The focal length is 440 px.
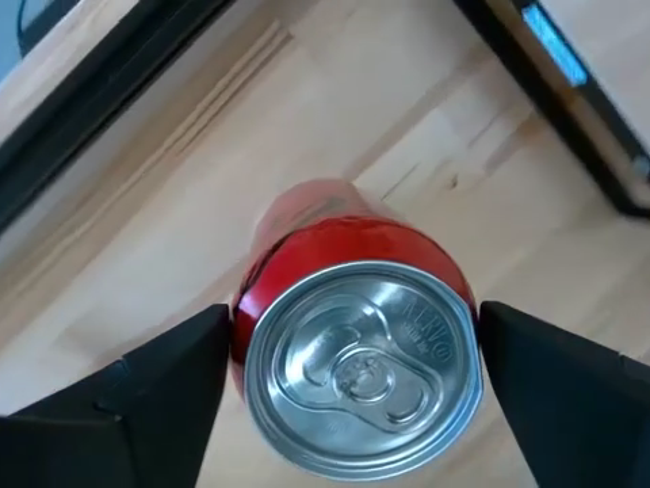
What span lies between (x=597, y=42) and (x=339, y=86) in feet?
0.333

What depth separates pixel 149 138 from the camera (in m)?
0.199

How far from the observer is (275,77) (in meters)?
0.198

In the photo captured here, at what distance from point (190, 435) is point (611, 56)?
18.5 cm

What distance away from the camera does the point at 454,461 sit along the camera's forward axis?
0.240m

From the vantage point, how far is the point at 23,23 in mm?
192

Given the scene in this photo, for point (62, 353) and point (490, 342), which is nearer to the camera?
point (490, 342)

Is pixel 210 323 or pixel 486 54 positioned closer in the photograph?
pixel 210 323

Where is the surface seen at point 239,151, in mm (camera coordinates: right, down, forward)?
(-40, -43, 203)

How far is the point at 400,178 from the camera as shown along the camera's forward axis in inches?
8.27

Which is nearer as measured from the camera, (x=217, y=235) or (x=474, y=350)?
(x=474, y=350)

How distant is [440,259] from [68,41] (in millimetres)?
176

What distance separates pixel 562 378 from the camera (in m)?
0.076

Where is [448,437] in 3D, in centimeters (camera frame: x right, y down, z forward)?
(2.9, 4.5, 10.1)

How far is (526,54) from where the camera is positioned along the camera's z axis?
0.203 metres

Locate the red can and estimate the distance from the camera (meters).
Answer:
[355,354], 0.098 meters

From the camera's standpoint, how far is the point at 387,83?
202mm
